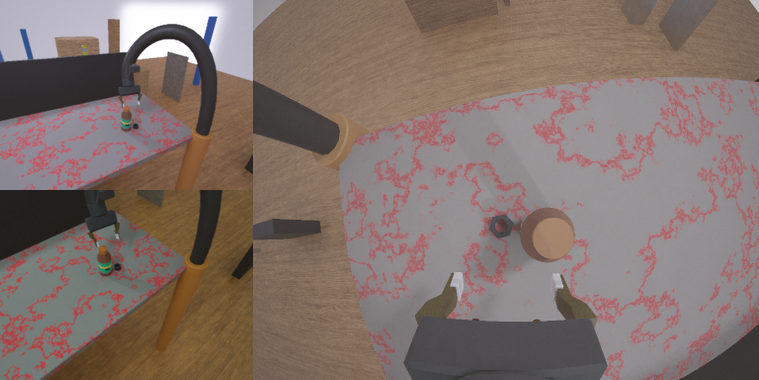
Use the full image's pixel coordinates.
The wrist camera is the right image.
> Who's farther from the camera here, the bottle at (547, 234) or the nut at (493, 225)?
the nut
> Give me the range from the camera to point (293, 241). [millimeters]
1298 millimeters
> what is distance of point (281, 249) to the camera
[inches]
51.1 inches
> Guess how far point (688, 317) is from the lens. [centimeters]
24.8 centimeters
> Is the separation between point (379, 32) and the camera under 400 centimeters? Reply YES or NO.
YES
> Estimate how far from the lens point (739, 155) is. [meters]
0.271 meters
